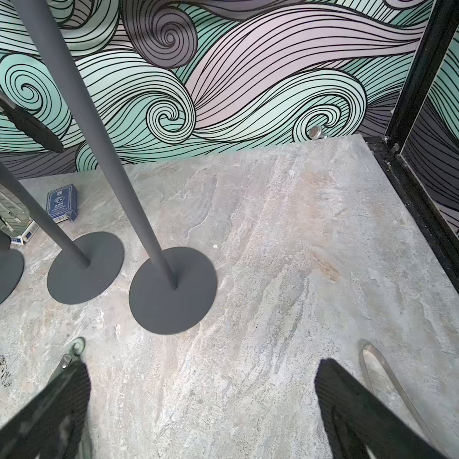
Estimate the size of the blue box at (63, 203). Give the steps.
Real span ≈ 7.2 cm
Opposite edges: (46, 203), (77, 203)
Apparent span = 77 − 46 = 31 px
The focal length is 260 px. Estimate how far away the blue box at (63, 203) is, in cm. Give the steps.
Distance from the camera = focal length × real span / apparent span = 260 × 7.2 / 31 = 60.4 cm
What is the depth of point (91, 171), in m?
0.650
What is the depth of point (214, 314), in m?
0.373
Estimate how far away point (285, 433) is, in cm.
28.0
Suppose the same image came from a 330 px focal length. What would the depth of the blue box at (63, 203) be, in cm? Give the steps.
Distance from the camera = focal length × real span / apparent span = 330 × 7.2 / 31 = 76.6 cm
